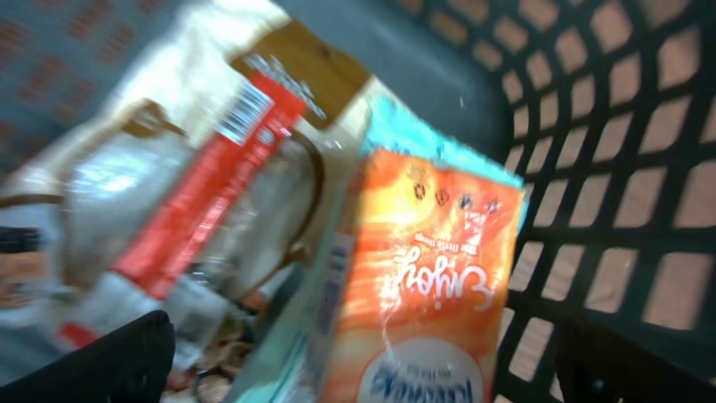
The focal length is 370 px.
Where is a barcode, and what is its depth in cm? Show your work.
Pixel: (254, 102)
Opposite edges: (228, 137), (261, 92)
Size in pixels = √((261 − 228)² + (137 − 92)²) = 56 px
Actual size ≈ 3.2 cm
Depth = focal length × actual size / size in pixels = 370 × 3.2 / 56 = 21.1 cm
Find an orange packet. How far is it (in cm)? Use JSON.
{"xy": [433, 223], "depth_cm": 10.4}
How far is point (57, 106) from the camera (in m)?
0.171
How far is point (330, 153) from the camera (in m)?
0.218
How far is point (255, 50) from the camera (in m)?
0.213
